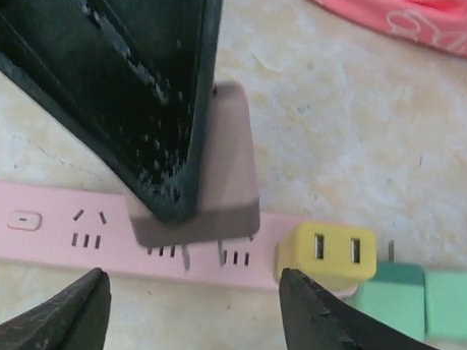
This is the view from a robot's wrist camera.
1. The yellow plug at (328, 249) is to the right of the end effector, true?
yes
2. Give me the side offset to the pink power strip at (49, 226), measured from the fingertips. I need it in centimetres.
8.5 centimetres to the left
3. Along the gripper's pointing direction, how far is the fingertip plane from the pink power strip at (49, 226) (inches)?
about 2.9 inches
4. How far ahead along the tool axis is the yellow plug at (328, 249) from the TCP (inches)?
about 1.7 inches
